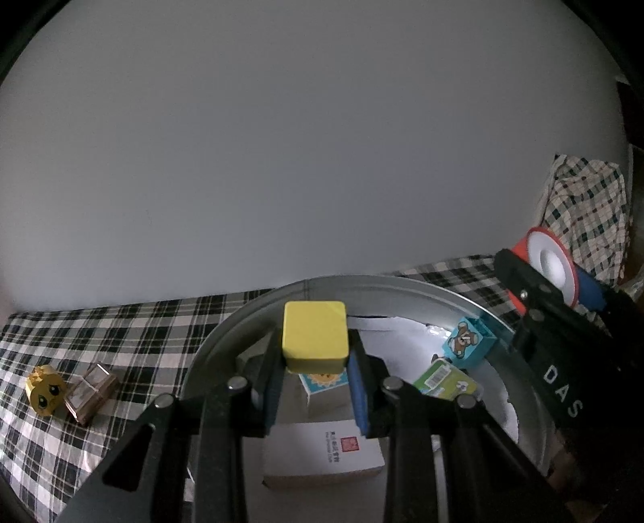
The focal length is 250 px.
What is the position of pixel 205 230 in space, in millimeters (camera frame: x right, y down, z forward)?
(-141, -56, 295)

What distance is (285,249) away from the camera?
335 millimetres

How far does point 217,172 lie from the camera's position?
0.263 m

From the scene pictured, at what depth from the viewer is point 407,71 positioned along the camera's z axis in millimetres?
236

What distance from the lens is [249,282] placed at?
1.135 ft

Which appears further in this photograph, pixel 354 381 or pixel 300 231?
pixel 300 231

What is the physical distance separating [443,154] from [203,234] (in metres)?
0.370

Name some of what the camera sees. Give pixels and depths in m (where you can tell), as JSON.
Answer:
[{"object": "small brown foil packet", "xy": [91, 392]}, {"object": "white box", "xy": [322, 455], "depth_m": 0.124}, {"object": "blue bear block", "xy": [467, 342], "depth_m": 0.181}, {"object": "green-labelled packet", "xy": [445, 378], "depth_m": 0.159}, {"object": "yellow duck-face block", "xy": [45, 389]}, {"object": "sun-print box", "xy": [324, 380], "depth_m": 0.175}]

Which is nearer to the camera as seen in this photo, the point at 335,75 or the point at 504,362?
the point at 504,362

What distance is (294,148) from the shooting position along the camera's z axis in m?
0.270

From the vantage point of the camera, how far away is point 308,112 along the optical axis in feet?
0.819

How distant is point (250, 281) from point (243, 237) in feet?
0.218

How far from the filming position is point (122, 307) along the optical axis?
302mm

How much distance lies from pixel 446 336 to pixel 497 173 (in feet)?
1.165

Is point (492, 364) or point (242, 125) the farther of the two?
point (242, 125)

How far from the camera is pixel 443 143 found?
30.2 cm

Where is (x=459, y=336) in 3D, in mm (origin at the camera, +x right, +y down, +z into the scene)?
(131, 57, 192)

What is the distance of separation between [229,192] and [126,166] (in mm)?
151
